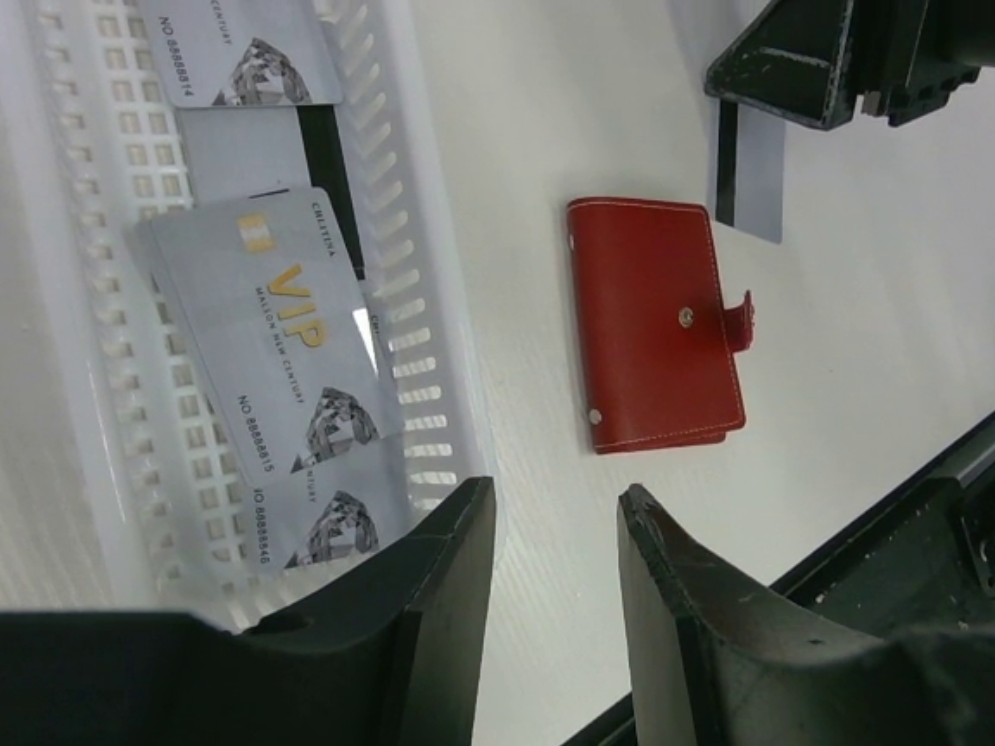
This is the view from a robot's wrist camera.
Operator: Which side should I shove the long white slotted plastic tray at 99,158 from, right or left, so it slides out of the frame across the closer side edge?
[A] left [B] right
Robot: B
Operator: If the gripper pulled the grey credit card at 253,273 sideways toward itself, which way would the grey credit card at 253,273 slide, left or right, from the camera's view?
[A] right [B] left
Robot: A
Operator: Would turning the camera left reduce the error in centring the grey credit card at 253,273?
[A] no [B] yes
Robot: B
